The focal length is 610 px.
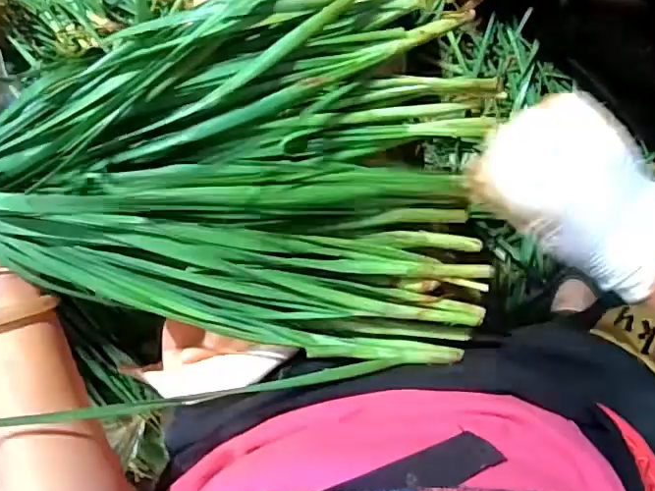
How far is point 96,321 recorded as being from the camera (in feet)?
1.945

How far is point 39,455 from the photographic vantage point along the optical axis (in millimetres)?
330

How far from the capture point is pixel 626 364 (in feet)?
1.364

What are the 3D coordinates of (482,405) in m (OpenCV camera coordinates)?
(0.098, 0.098, 0.356)

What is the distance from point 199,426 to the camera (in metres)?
0.412

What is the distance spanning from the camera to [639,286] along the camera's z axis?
12.14 inches

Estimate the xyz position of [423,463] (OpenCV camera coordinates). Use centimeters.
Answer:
(5.4, 11.5, 30.4)

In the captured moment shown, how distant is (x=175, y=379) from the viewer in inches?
17.10

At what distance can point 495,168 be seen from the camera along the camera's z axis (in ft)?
1.077

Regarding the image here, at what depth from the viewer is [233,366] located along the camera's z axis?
1.328ft

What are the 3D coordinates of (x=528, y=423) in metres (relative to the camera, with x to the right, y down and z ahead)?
(0.129, 0.112, 0.356)

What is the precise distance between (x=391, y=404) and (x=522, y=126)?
0.176 metres

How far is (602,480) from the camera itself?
0.350 m
